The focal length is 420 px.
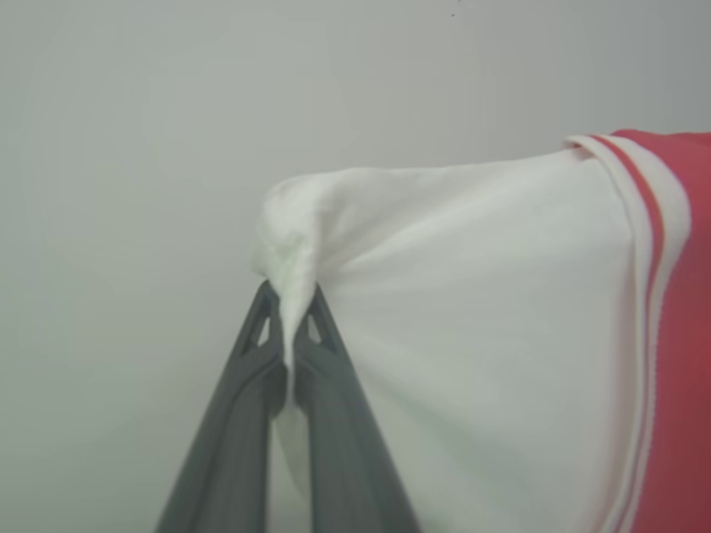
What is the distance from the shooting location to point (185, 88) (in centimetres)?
38.4

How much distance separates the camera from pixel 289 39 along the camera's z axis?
1.325 feet

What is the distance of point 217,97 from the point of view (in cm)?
39.2

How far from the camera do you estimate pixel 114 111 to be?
37.3cm
